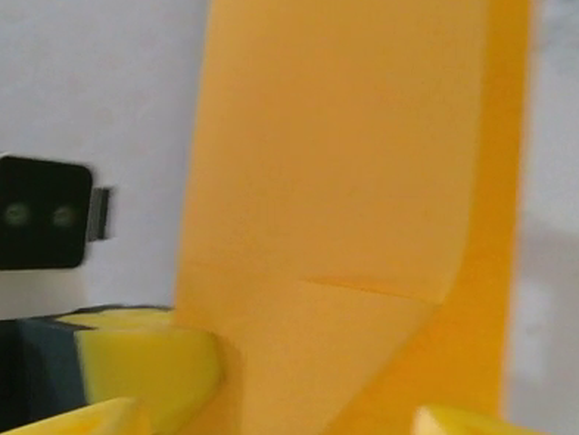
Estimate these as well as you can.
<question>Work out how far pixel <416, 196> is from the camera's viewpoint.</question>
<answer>Judging by eye, pixel <416, 196> is 0.120 metres from the camera.</answer>
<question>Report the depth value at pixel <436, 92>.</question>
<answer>Pixel <436, 92> is at a depth of 0.118 metres.</answer>
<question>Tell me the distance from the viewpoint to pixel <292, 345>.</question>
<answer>The depth of pixel <292, 345> is 0.140 metres.</answer>
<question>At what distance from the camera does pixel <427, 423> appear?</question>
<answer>Pixel <427, 423> sits 0.087 metres from the camera.</answer>
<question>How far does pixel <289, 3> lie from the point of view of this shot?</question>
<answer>The image puts pixel <289, 3> at a depth of 0.149 metres.</answer>
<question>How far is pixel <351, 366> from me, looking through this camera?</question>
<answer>The camera sees pixel <351, 366> at a depth of 0.127 metres.</answer>
